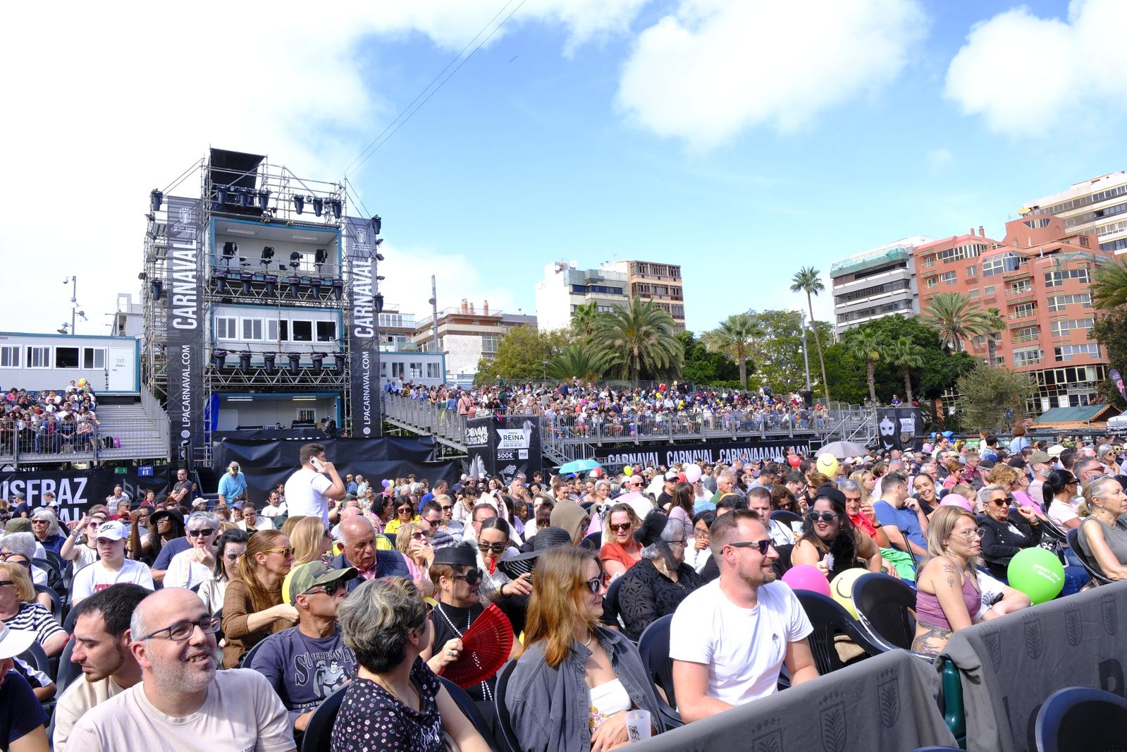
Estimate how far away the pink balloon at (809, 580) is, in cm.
494.1
